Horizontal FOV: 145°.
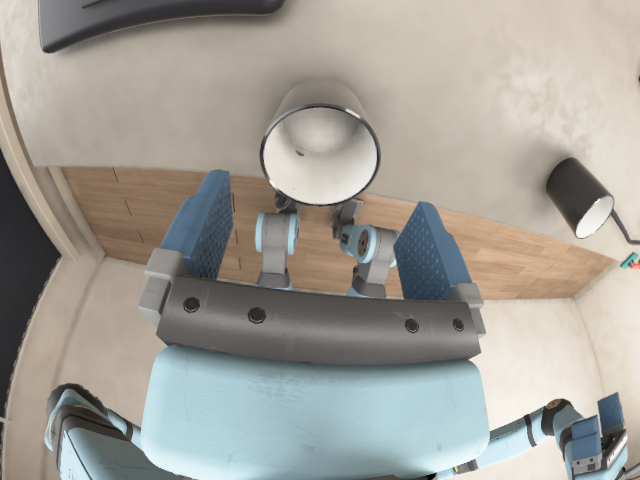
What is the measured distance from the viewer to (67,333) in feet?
3.752

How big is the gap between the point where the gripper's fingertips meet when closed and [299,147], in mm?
151

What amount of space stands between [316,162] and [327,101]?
0.102 metres

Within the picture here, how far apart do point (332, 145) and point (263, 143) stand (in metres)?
0.112

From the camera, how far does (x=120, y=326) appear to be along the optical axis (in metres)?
1.369

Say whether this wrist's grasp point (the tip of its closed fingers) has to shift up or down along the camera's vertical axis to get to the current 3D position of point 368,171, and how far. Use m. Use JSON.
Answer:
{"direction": "up", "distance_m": 0.040}

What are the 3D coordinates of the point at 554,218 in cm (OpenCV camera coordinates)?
(43.9, -4.0, 32.8)

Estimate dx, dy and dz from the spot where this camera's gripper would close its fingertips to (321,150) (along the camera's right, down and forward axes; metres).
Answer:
(0.001, -0.082, 0.130)

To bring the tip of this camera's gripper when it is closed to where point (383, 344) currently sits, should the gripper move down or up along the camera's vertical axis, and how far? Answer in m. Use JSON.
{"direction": "down", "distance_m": 0.042}

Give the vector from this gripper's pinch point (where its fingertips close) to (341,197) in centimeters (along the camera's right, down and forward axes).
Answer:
(1.7, -2.1, 7.5)

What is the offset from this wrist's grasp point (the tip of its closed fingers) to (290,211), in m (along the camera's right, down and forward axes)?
(-0.149, -0.129, 1.129)

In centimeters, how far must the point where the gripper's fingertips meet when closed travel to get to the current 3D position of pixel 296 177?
10.2

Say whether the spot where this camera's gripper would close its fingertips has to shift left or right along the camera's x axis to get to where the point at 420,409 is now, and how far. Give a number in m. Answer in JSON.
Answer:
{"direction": "right", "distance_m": 0.024}

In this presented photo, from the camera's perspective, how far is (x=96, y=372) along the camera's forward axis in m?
1.091

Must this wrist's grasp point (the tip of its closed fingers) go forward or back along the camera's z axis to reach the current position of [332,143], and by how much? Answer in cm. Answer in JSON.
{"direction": "forward", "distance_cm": 12.3}

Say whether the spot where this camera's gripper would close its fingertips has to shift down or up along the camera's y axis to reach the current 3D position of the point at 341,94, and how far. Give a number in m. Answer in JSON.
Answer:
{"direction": "up", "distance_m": 0.096}

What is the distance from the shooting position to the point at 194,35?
16.2 cm

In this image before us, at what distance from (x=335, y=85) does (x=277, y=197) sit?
11.7 cm

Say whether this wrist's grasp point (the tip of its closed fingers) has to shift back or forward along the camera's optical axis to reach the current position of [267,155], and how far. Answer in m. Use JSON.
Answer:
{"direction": "forward", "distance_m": 0.054}

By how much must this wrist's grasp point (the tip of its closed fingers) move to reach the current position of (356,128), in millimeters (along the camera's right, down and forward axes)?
(36, -100, 109)
